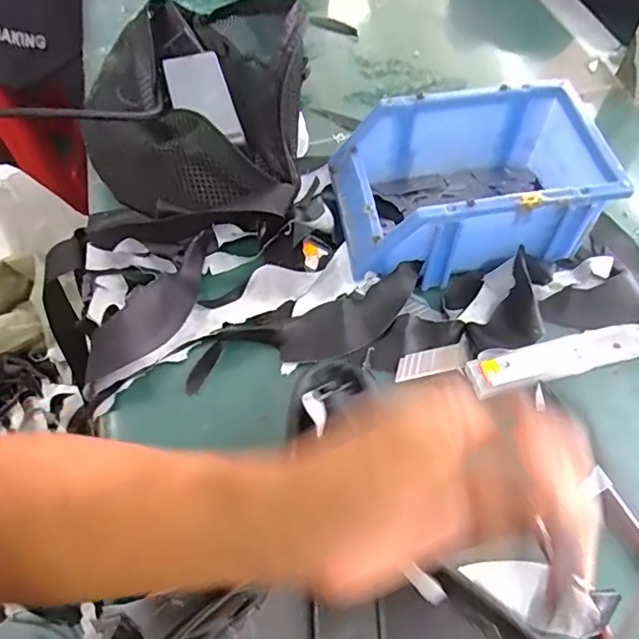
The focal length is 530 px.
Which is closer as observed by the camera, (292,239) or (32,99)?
(292,239)

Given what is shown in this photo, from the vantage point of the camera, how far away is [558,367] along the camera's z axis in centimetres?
34.3

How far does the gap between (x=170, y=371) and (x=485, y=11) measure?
2.107 feet

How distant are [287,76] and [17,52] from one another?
38.38 inches

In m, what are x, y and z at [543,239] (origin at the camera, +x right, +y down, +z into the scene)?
(0.158, -0.056, 0.375)

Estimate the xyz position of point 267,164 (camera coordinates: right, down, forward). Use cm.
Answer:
(-4.1, -12.1, 42.3)

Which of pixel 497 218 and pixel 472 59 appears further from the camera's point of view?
pixel 472 59

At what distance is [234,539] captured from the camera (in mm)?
199

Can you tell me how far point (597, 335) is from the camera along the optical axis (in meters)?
0.358

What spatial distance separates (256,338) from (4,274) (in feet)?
2.010

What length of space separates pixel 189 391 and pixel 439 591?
0.672 feet

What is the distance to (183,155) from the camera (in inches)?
15.80

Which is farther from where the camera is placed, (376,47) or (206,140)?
(376,47)

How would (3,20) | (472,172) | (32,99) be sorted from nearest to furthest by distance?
(472,172) → (3,20) → (32,99)

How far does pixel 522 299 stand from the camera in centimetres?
36.9

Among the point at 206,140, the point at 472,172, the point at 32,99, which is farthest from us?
the point at 32,99

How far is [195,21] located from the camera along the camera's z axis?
0.560m

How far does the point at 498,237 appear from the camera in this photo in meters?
0.367

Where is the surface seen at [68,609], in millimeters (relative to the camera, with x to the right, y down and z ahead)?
(-202, 234, 409)

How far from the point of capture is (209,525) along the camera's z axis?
0.201m

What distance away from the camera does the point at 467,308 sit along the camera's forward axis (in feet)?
1.247

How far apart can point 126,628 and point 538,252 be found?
13.91 inches

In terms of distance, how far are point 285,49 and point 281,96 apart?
0.124 feet
